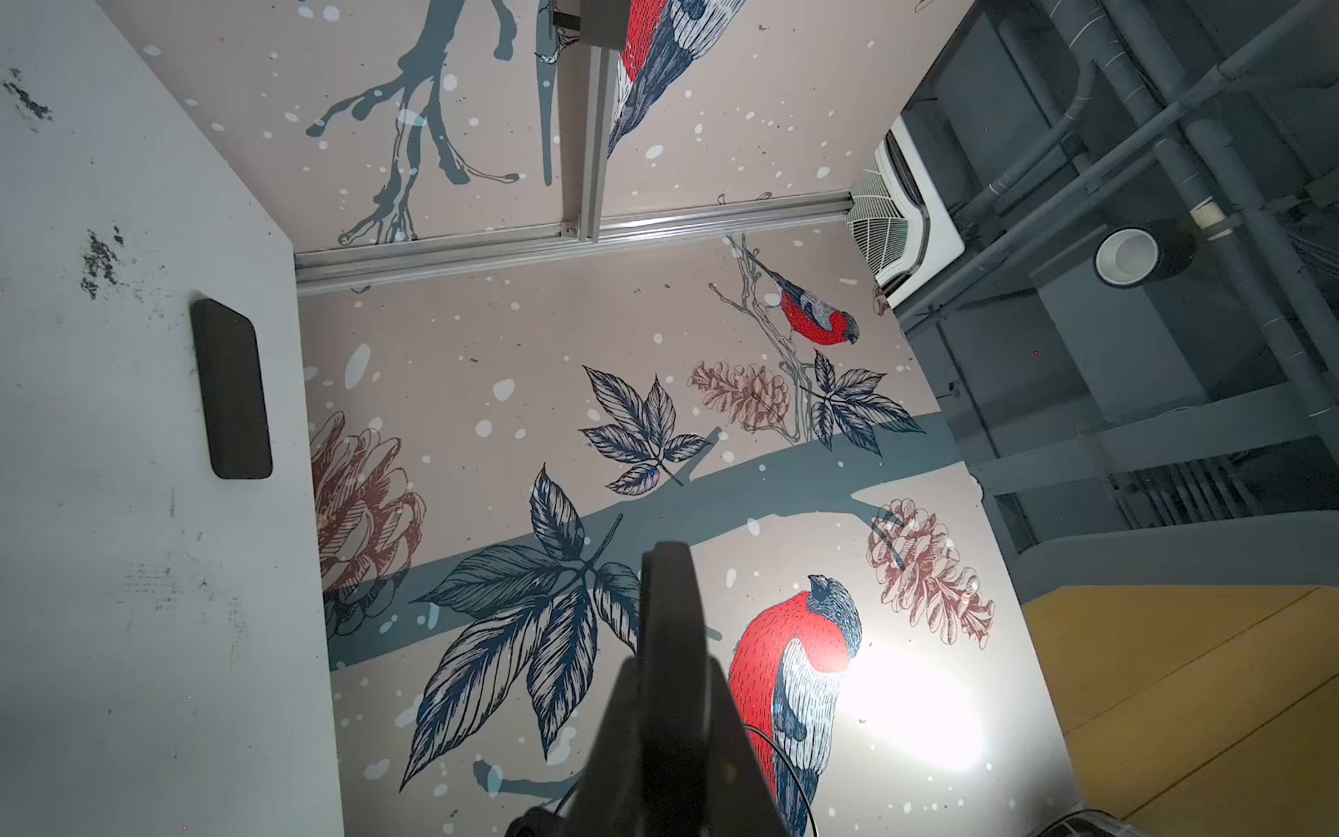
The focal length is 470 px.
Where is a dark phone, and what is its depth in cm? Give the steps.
Location: (225, 333)
Edge pixels: (220, 303), (243, 478)
Size in pixels = √((243 - 220)² + (478 - 303)²) = 177 px
True size ≈ 15.1 cm
Distance from the camera = focal length · true size / size in pixels = 470 · 15.1 / 177 = 40.1 cm
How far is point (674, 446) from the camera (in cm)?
71.5
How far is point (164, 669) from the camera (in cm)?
30.7
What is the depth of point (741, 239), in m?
0.88
